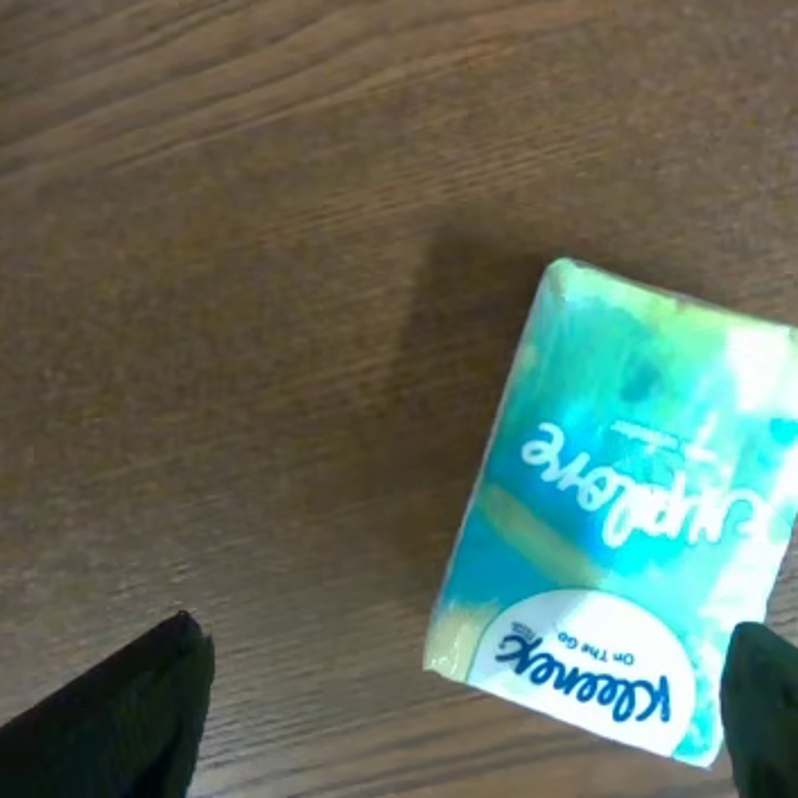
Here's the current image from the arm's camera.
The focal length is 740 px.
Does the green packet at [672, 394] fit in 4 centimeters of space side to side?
Nope

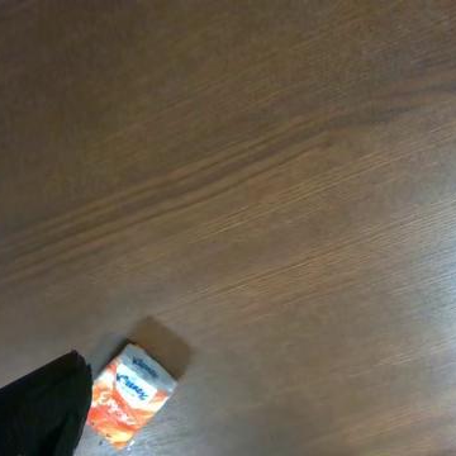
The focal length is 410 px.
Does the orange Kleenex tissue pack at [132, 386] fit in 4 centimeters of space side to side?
Nope

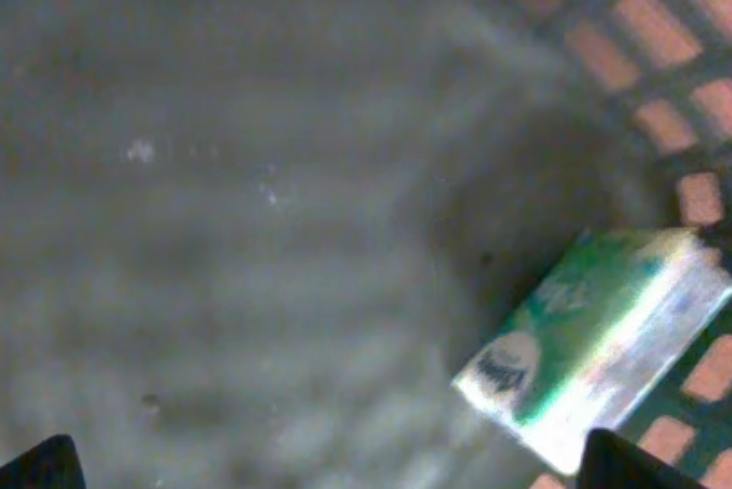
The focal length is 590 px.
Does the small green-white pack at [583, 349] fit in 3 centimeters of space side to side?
Nope

